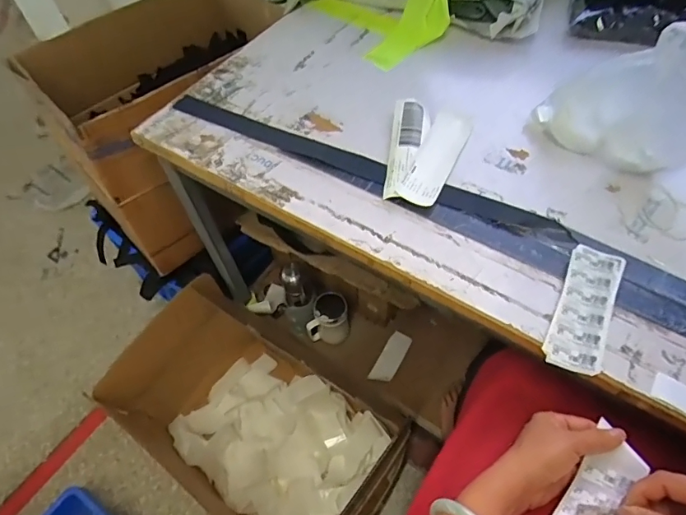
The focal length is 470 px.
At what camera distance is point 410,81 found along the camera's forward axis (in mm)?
756

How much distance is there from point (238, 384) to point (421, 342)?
0.51 metres

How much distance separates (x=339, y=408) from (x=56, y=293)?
1006mm

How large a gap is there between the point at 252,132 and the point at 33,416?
1.04 metres

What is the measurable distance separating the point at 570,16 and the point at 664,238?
0.44m

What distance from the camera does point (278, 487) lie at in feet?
3.43

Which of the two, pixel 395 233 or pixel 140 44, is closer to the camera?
pixel 395 233

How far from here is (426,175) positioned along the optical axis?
2.087 ft

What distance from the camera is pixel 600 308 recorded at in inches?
20.12

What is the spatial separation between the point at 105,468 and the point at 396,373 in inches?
30.33

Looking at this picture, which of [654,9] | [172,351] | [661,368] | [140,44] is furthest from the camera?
[140,44]

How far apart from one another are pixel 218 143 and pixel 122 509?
932mm

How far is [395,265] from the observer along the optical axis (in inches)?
22.56

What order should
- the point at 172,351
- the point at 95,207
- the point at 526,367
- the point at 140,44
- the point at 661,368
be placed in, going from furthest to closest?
the point at 95,207, the point at 140,44, the point at 172,351, the point at 526,367, the point at 661,368

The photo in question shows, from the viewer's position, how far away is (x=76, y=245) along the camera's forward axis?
1550 mm

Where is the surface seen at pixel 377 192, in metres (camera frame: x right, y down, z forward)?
(0.047, -0.090, 0.640)

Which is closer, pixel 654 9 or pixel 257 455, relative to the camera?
pixel 654 9

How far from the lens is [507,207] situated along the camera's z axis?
61.1cm

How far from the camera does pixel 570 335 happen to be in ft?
1.64

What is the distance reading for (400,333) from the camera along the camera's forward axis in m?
1.09

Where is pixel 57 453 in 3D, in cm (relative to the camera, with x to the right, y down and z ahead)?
(-72.7, 49.9, 118.4)

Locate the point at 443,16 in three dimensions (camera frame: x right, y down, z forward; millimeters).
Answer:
(171, -408, 789)

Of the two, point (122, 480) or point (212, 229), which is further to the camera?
point (122, 480)
